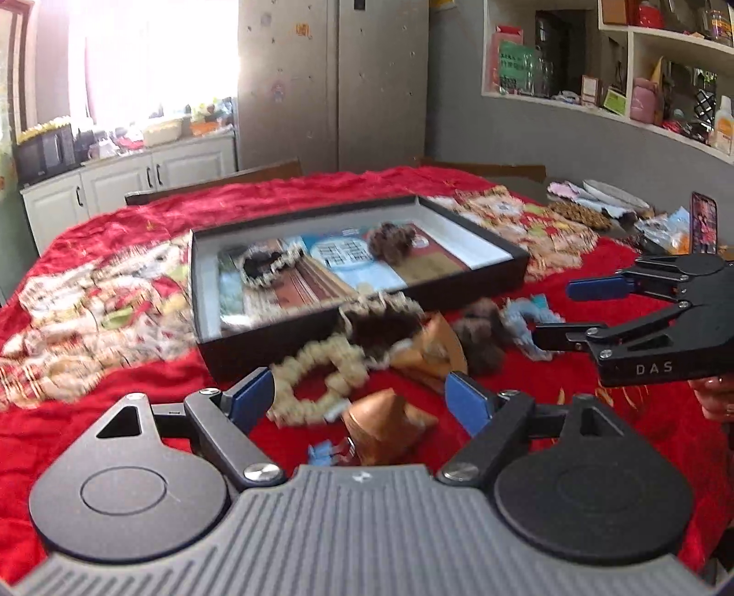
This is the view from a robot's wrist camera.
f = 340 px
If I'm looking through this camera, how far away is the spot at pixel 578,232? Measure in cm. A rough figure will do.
Depth: 49 cm.

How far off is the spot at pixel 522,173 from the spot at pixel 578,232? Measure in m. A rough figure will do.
Looks like 0.56 m.

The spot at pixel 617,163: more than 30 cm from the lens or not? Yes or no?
Yes

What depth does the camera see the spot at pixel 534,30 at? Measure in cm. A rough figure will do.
Maybe 110 cm.

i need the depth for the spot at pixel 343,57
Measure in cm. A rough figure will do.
125 cm from the camera.

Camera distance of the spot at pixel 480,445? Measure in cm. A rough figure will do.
I'd estimate 7 cm.

